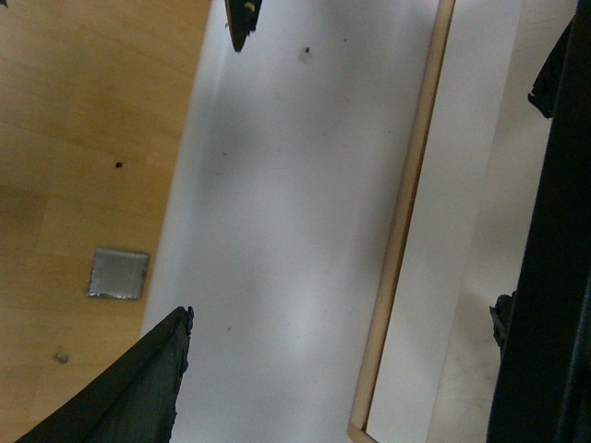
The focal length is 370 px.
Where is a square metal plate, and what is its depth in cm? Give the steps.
Location: (118, 273)
Edge pixels: (115, 298), (121, 250)
Size in the image = sqrt((121 - 115)^2 + (298 - 250)^2) = 48 px
Actual size ≈ 11.2 cm
Distance from the camera = focal length * actual size / size in the image = 370 * 11.2 / 48 = 86.3 cm
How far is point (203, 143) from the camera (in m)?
0.201
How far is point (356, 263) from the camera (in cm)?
26.6
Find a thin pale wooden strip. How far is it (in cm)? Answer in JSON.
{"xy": [402, 232], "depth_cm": 27.2}
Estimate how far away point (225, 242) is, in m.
0.212
